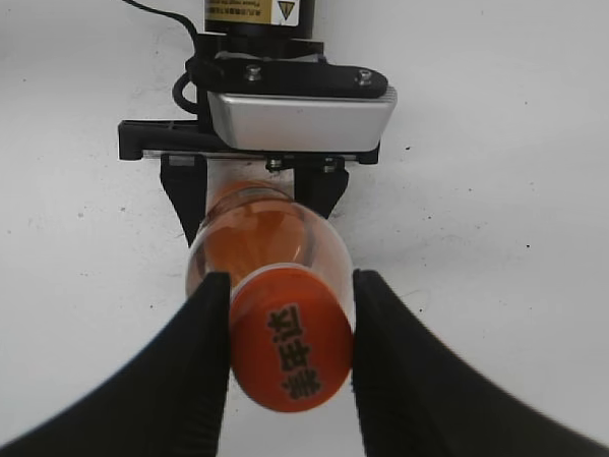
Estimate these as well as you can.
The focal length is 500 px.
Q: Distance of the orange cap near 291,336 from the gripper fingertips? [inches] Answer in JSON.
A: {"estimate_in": 0.8}
